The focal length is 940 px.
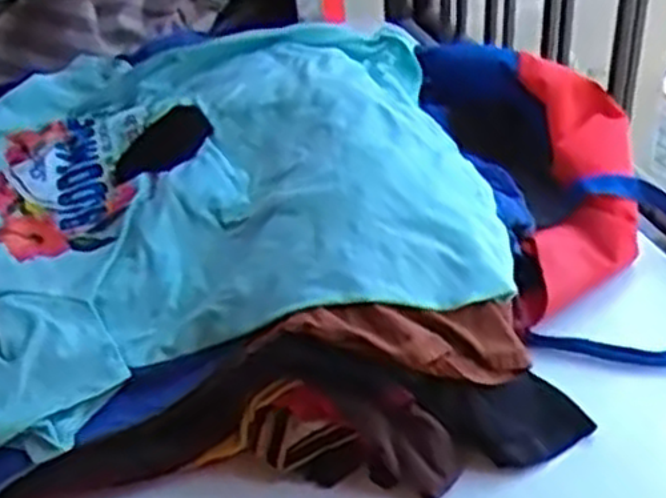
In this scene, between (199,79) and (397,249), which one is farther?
(199,79)

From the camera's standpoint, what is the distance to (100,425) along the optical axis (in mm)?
710

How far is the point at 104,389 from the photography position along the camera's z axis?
2.336ft

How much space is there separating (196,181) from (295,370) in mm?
218

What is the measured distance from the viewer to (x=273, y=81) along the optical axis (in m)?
0.884

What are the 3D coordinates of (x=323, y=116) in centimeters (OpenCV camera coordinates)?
(-0.9, -11.6, 83.5)

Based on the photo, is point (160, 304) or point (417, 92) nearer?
point (160, 304)

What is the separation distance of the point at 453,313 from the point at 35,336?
316 mm

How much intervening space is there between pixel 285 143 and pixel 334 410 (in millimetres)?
247

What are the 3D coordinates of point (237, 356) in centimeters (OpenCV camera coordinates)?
(-7.3, 8.2, 71.8)

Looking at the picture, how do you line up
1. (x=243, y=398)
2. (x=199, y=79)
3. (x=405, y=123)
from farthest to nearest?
(x=199, y=79) > (x=405, y=123) > (x=243, y=398)

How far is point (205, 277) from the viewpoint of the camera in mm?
760

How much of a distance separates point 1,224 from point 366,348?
35.5 cm

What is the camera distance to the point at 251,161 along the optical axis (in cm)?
84.6

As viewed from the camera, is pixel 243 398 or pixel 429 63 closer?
pixel 243 398

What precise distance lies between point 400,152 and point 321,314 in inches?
7.42

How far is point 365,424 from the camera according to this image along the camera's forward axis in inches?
27.01

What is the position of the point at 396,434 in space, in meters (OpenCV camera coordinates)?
(0.045, 0.134, 0.676)

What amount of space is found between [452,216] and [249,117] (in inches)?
8.38

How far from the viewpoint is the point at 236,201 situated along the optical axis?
0.782m

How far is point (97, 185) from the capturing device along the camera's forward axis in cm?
85.6

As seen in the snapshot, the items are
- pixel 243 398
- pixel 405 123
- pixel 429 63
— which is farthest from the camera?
pixel 429 63

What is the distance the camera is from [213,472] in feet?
2.415
